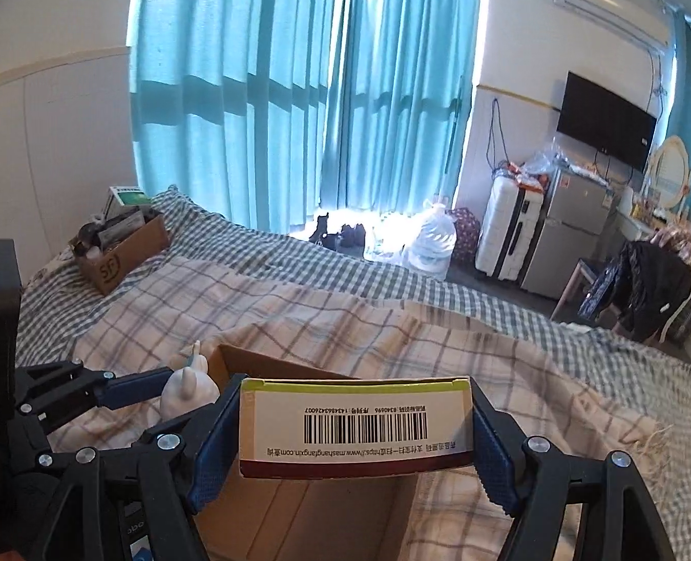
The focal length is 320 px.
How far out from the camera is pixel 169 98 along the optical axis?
2.631ft

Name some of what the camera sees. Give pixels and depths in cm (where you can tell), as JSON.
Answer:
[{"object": "medicine carton", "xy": [355, 428], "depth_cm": 8.3}, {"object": "figurine", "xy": [186, 387]}, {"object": "box", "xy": [334, 530], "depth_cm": 23.4}]

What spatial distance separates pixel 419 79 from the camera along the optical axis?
1.767 metres

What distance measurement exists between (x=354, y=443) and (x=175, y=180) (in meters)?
1.164

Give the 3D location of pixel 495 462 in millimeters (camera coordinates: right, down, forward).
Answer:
(41, 50, 69)

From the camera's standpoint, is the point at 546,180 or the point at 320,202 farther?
the point at 320,202

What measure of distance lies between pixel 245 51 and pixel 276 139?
535mm

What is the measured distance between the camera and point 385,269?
0.586 meters

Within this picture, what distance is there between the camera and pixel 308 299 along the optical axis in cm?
49.3

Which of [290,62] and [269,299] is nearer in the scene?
[269,299]

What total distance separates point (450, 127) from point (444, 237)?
0.927 metres

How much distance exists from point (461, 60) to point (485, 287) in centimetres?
151.7

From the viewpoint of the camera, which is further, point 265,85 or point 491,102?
point 491,102

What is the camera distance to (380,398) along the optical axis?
8.8 cm

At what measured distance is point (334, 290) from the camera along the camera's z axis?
52.3 centimetres

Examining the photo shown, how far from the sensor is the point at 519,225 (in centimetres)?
156.3

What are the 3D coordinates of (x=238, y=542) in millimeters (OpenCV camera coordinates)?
(-106, 249, 213)

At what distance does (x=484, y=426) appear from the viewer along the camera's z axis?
7.9 cm
